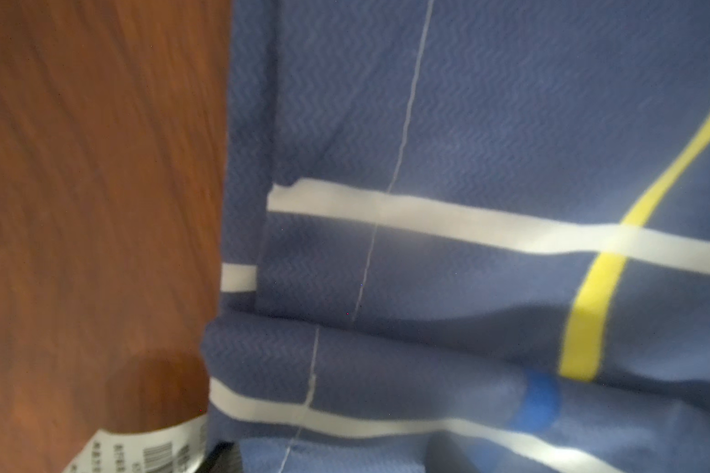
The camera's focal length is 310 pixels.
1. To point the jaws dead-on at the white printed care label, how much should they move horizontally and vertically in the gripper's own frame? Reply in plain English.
0.069 m to the left and 0.019 m down, roughly.
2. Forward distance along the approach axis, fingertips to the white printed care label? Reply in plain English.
0.008 m.
